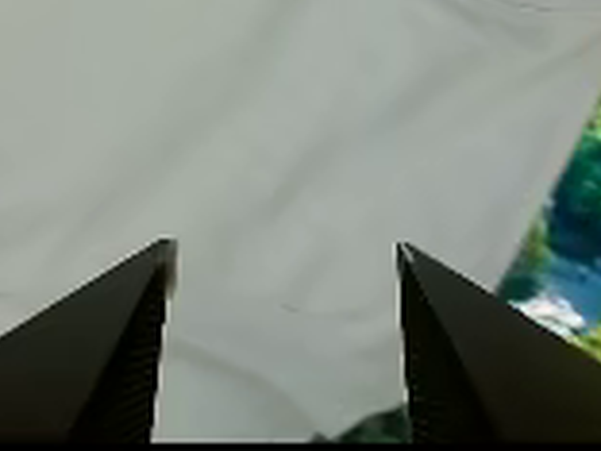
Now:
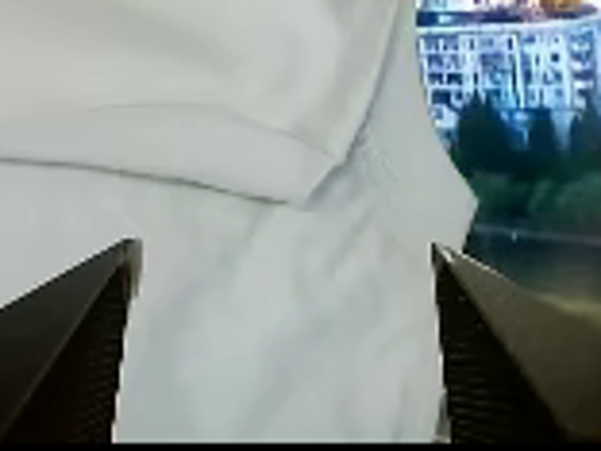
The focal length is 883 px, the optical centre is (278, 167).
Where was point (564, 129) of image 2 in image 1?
out of view
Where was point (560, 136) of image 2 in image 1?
out of view
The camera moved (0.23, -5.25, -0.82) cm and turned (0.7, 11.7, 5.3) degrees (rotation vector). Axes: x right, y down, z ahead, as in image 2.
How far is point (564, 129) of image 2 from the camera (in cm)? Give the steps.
Same point in image 1: out of view, so can't triangulate
Depth by eye ≈ 31.4 cm
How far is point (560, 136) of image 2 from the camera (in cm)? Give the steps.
Same point in image 1: out of view, so can't triangulate
Depth by eye ≈ 31.4 cm
